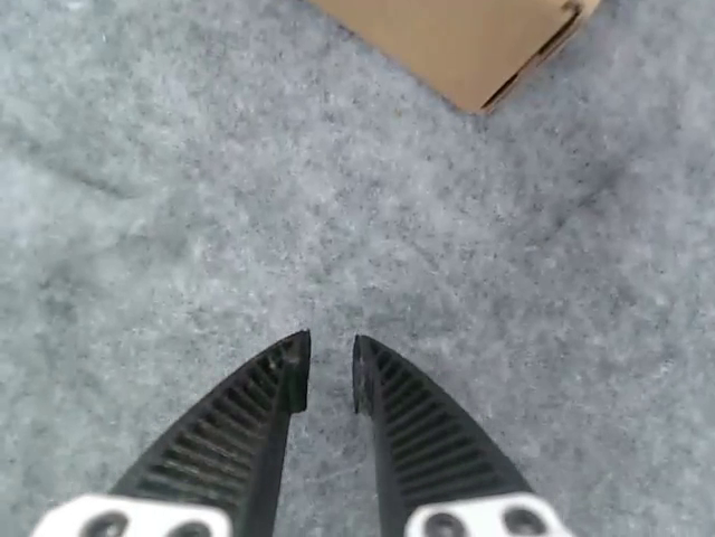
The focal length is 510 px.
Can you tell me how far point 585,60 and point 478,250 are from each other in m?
0.070

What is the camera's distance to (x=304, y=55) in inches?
5.86

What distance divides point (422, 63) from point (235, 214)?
6.9 centimetres

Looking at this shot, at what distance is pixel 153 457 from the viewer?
0.289ft

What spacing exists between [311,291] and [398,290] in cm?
2.5

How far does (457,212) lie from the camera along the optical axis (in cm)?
15.0

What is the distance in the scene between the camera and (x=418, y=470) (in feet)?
0.291

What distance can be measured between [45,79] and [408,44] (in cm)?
10.0

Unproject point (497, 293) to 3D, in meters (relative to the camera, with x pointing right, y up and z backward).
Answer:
(0.043, -0.008, -0.149)

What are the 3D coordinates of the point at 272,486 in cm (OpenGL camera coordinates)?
(-1.5, -4.1, -9.4)

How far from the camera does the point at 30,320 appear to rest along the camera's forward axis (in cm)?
13.3

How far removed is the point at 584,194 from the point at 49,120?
155 mm

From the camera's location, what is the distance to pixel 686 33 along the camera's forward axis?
16.6cm

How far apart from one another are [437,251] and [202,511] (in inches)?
3.81

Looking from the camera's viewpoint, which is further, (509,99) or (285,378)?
(509,99)

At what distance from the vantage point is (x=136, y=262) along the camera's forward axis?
138 millimetres

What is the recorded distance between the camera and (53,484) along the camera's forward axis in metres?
0.130

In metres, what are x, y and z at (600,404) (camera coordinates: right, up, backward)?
(0.073, -0.041, -0.150)

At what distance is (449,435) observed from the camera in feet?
0.315
